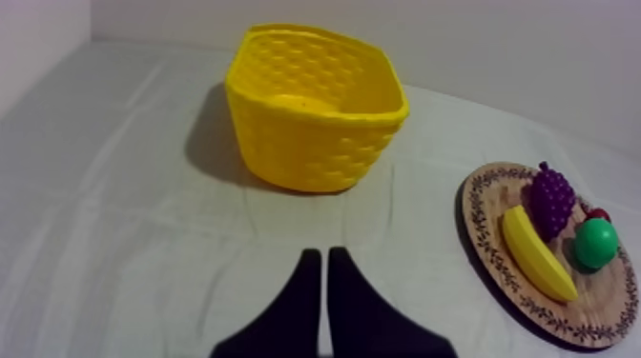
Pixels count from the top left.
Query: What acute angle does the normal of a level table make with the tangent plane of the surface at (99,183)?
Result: 90 degrees.
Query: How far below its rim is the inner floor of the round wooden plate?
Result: 12 mm.
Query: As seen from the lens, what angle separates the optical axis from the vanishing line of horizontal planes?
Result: 41 degrees.
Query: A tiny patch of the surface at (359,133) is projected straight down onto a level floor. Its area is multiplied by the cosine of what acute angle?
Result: 82 degrees.
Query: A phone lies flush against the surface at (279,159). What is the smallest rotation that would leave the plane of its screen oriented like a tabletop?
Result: 81 degrees.
